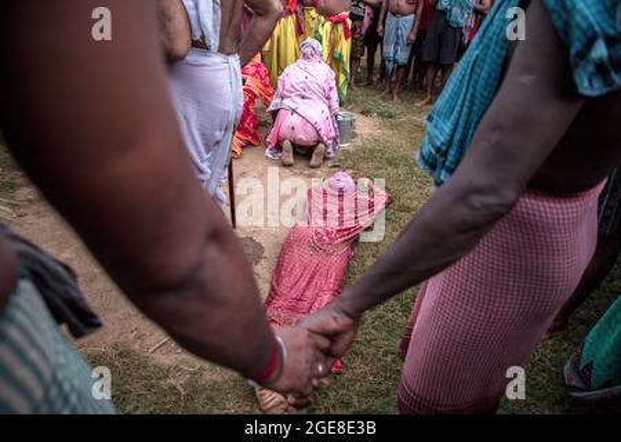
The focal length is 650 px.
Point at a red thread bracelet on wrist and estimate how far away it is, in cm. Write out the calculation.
Position in the image: (271, 365)
Endpoints: (260, 384), (279, 343)
Apparent size = √((279 − 260)² + (384 − 343)²) = 45 px
True size ≈ 6.5 cm
Depth = focal length × true size ÷ apparent size = 650 × 6.5 ÷ 45 = 93.9 cm
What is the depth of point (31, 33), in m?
0.669
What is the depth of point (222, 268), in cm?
79.2
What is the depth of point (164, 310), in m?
0.773
